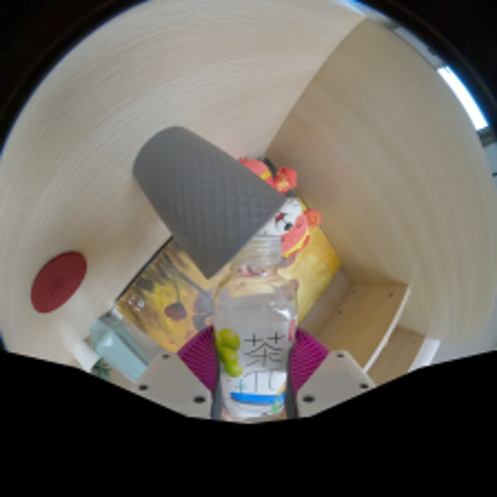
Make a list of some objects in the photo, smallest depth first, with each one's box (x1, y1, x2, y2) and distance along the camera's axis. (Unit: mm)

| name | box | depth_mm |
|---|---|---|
| gray textured cup | [133, 126, 286, 280] | 108 |
| red plush toy | [240, 158, 322, 257] | 355 |
| yellow floral painting | [115, 226, 339, 353] | 372 |
| wooden shelf | [315, 284, 410, 371] | 436 |

